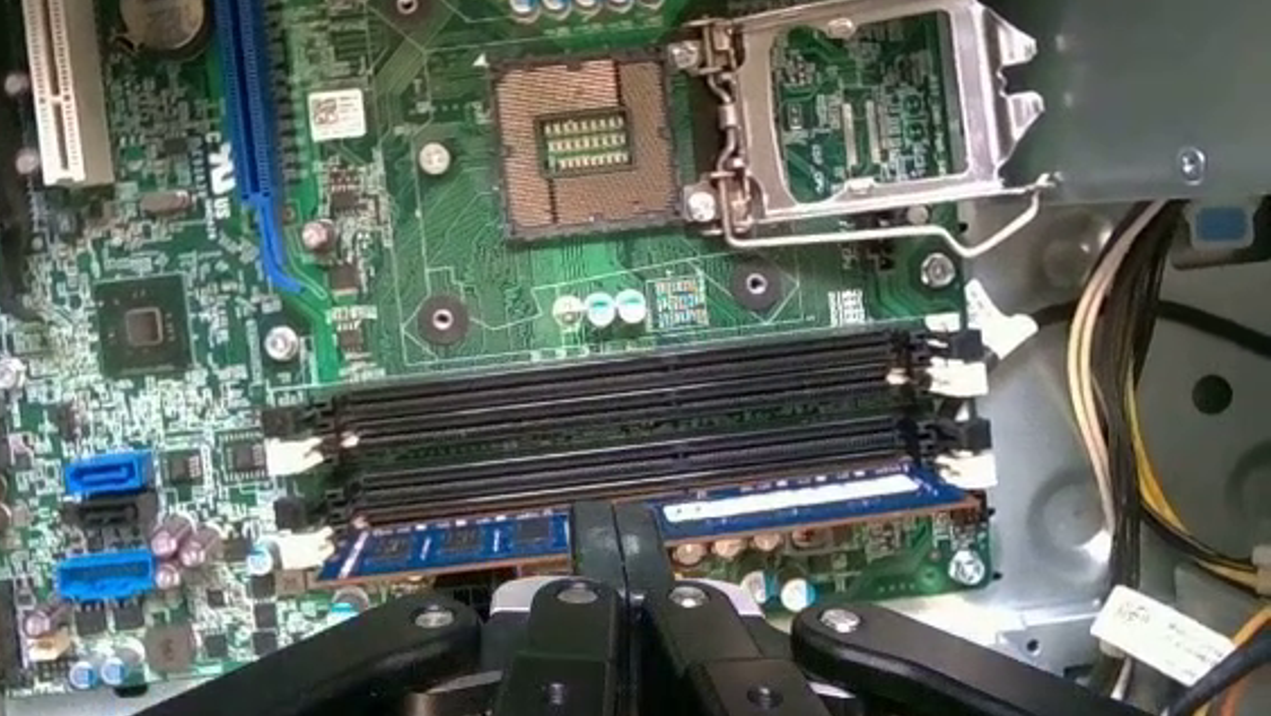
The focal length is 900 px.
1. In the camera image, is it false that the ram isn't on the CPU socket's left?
No.
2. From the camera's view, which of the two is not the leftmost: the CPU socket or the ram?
The ram.
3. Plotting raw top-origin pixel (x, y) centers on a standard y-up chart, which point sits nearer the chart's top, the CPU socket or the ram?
The ram.
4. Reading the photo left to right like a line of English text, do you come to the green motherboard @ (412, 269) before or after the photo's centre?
Before.
